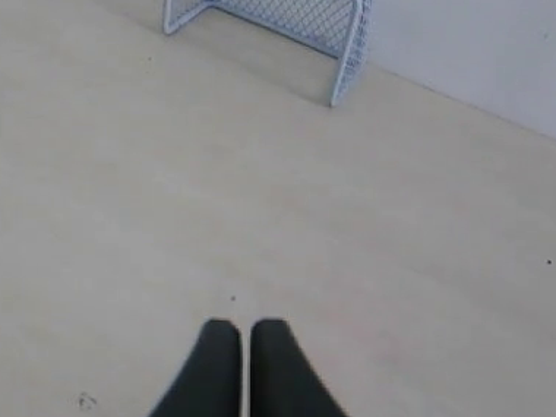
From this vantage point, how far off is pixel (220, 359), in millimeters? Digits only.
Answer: 101
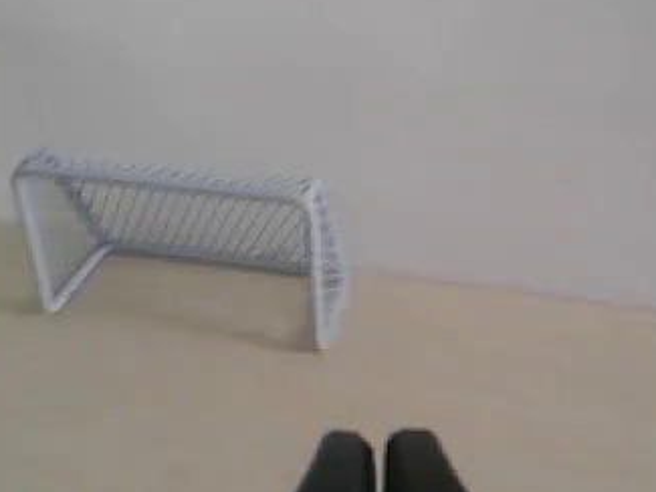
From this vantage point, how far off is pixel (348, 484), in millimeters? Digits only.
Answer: 100
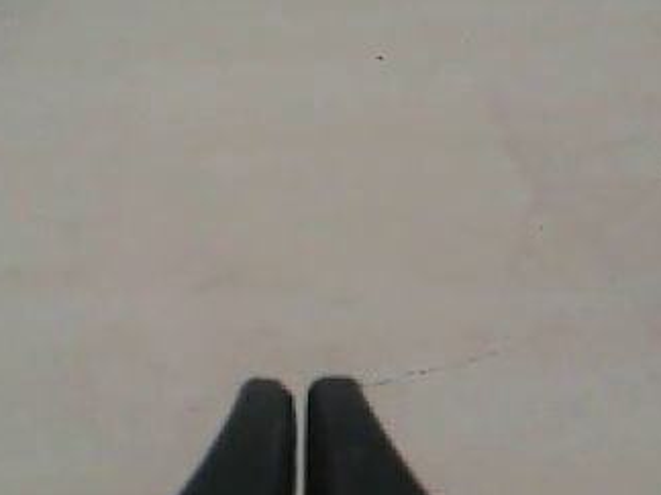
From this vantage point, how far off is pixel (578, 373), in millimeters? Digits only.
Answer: 352
